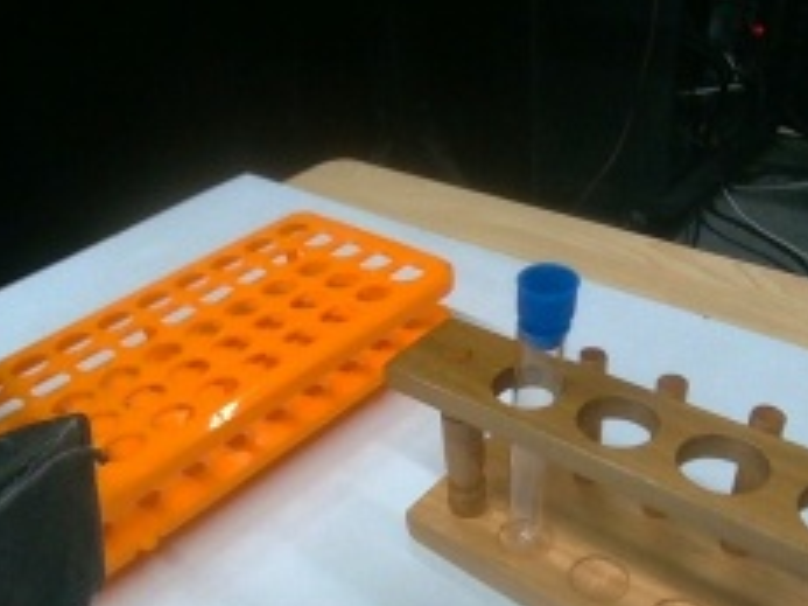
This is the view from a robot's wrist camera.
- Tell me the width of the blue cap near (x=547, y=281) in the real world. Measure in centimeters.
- 1.4cm
